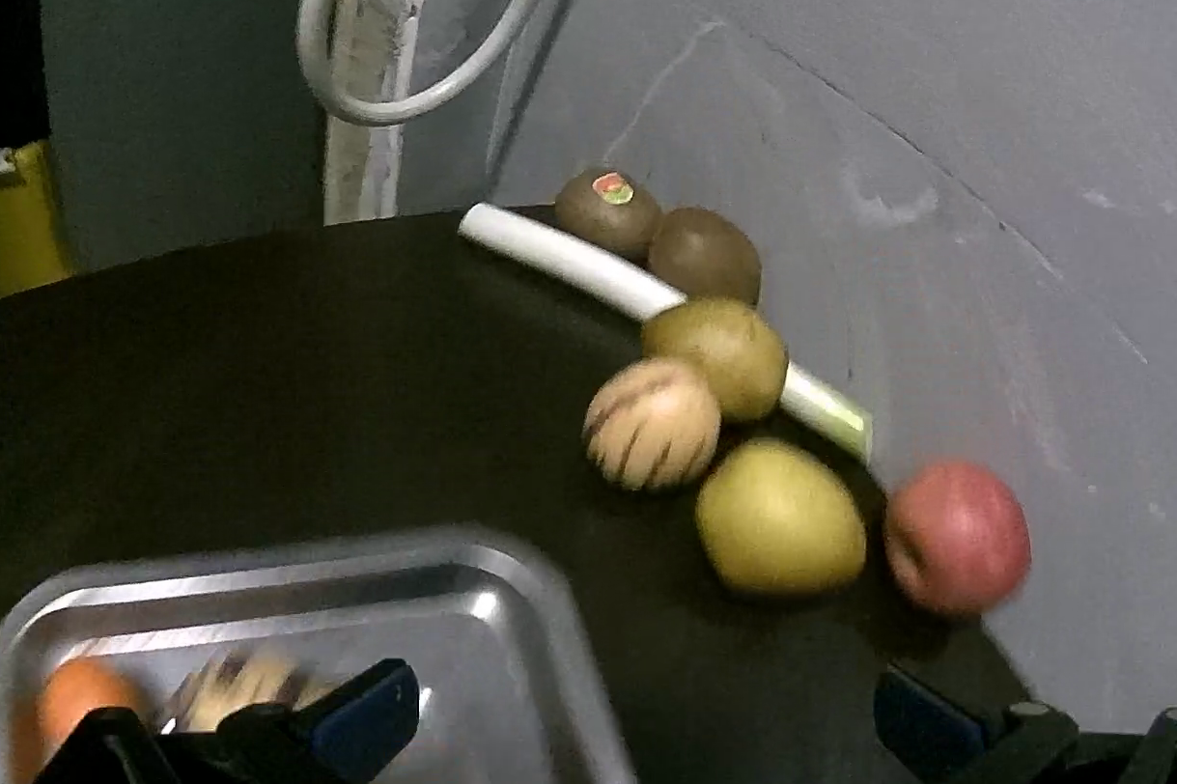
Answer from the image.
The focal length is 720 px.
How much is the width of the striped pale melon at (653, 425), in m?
0.053
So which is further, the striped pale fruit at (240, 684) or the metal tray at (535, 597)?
metal tray
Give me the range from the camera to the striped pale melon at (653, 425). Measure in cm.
26.6
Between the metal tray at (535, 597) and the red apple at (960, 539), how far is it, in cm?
16.5
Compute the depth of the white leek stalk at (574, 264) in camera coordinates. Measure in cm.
35.6
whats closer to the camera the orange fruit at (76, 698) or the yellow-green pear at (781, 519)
orange fruit
